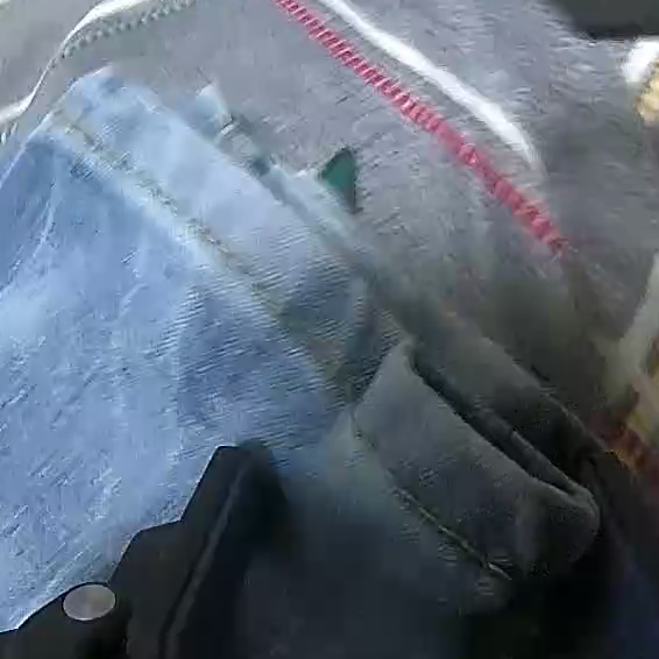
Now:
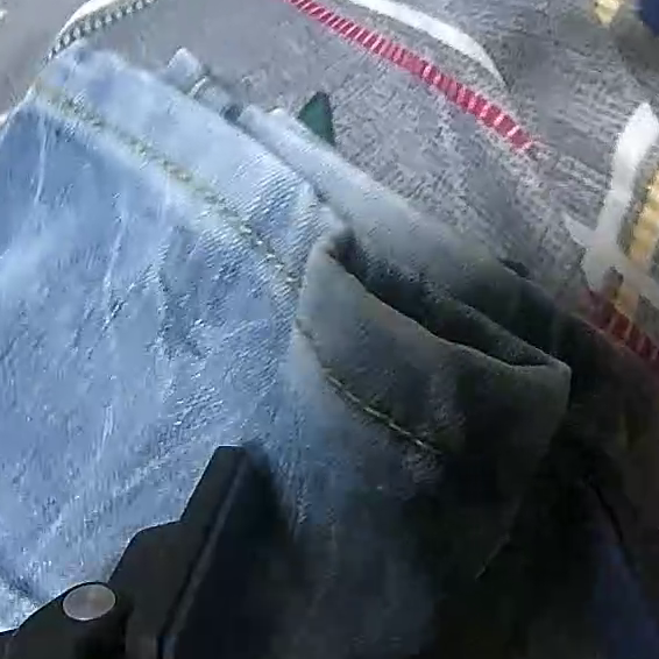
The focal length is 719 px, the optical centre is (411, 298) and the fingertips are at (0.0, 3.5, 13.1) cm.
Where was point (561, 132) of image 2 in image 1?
[595, 239]
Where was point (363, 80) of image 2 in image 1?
[391, 143]
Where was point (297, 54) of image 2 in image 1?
[323, 100]
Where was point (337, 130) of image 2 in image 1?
[360, 194]
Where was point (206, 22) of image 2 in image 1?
[228, 47]
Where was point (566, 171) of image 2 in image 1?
[595, 280]
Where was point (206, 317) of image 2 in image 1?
[223, 391]
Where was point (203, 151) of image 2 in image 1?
[237, 218]
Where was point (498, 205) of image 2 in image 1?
[527, 309]
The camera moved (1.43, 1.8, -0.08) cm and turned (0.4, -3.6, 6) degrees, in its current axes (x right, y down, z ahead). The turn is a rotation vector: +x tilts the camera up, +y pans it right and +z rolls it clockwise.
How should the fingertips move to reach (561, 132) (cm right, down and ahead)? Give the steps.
Match in image 1: (595, 239)
Lens distortion: small
With the camera's turn undone = (595, 239) rotated by (-0.4, 3.6, -6) degrees = (637, 221)
Shift in y = 221 - 132 = 89 px
Pixels from centre = 221 - 298 = -77 px
Depth = (focal length * move down - pixels from centre * move ahead) / shift = (719 * 1.8 - (-77) * (-0.08)) / 89 = (1294.2 - 6.16) / 89 = 1288.04 / 89 = 14.5 cm
Right of the camera = (x - centre x) * depth / focal length = (561 - 411) * 14.5 / 719 = 3.0 cm
Down from the camera = (y - centre y) * depth / focal length = (132 - 298) * 14.5 / 719 = -3.3 cm
From the fingertips = (right, down, depth) - fingertips = (3.0, -3.3, 14.5) - (0.0, 3.5, 13.1) = (3.0, -6.8, 1.4) cm
Between the fingers? no
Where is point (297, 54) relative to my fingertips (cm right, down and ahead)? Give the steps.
Match in image 1: (323, 100)
Lens distortion: too large to triangulate
Estimated depth: about 18.5 cm
Right of the camera: about -3.1 cm
Down from the camera: about -6.6 cm
From the fingertips = (right, down, depth) - fingertips = (-3.1, -6.6, 18.5) - (0.0, 3.5, 13.1) = (-3.1, -10.1, 5.4) cm
Between the fingers? no
